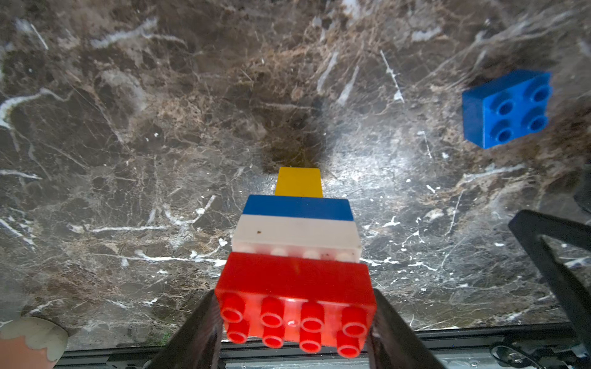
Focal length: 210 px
Q1. What distance along the pointing axis separates the jaws from the blue block near 503,106, in centimeters? Reply in plain English.
A1. Looking down the gripper's axis, the fingertips are behind the blue block near 503,106 by 6.3 cm.

Q2. Looking at the wrist camera feed, what's the up/down separation between the blue block near 503,106 and the gripper's pointing line, in centimeters? Reply in plain English.
A2. In the tool frame, the up-or-down offset from the tool line to the blue block near 503,106 is 7.2 cm up.

Q3. Give the lateral move that would center the gripper on the blue block near 503,106. Answer in centimeters. Reply in plain English.
A3. In the left-right direction, the blue block near 503,106 is displaced from the claw by 12.1 cm to the right.

